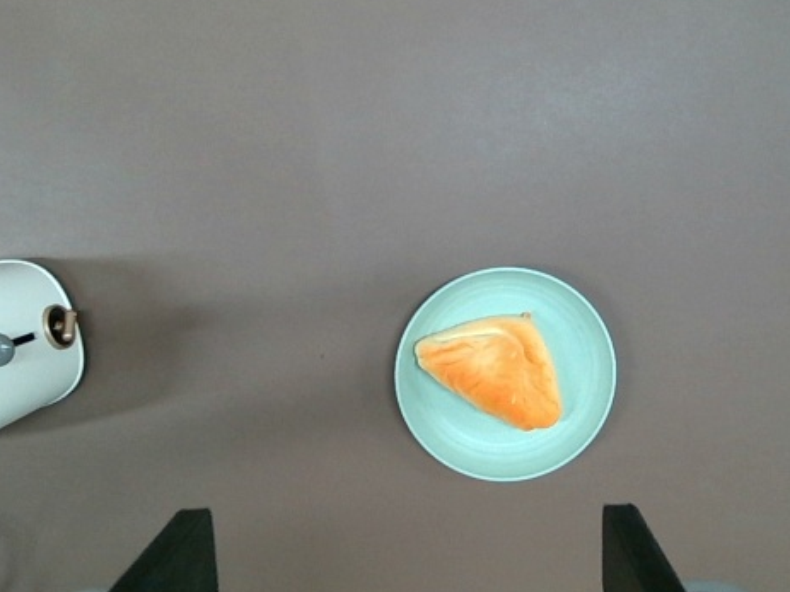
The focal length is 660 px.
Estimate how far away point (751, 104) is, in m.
0.587
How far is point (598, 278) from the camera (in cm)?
60.5
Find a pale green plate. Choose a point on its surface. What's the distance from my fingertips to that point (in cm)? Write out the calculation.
Where the fingertips would meet: at (415, 502), depth ≈ 15.5 cm
Pale green plate: at (480, 446), depth ≈ 61.3 cm
Ahead = object depth - fingertip depth = 61.3 - 15.5 = 45.8 cm
Right of the fingertips ≈ 3.2 cm
Down from the fingertips ≈ 10.5 cm
Distance = √(ahead² + right² + down²) = √(45.8² + 3.2² + 10.5²) = 47.1 cm
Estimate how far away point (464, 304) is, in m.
0.597
